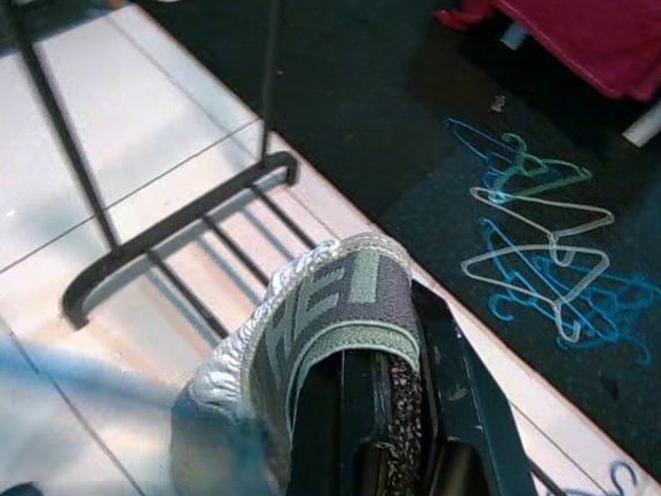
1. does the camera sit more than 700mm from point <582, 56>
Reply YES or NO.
YES.
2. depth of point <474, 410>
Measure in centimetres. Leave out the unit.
6.9
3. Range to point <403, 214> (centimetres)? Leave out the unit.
100.2
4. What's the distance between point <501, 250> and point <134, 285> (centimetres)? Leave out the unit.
75.4
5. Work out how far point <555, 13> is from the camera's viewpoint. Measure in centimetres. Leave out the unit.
101.6
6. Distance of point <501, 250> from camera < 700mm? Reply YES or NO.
NO.
